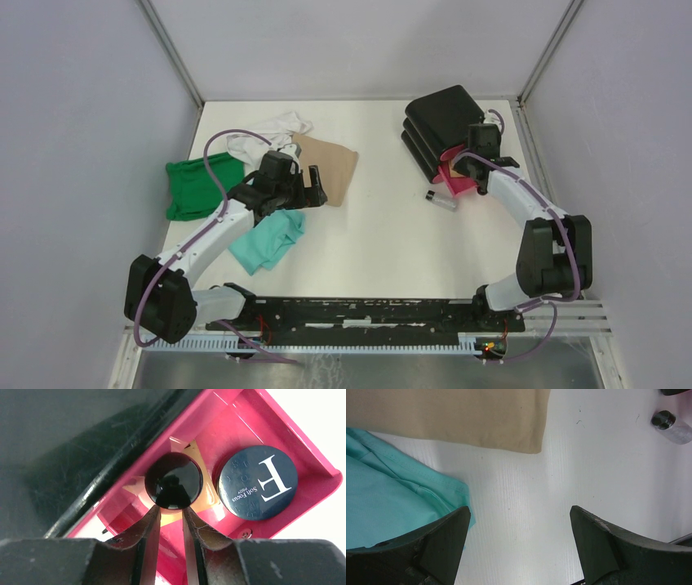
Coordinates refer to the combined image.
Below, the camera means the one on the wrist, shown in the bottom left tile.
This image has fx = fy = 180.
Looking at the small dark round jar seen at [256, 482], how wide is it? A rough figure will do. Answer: 6 centimeters.
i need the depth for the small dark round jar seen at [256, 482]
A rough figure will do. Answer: 14 centimeters.
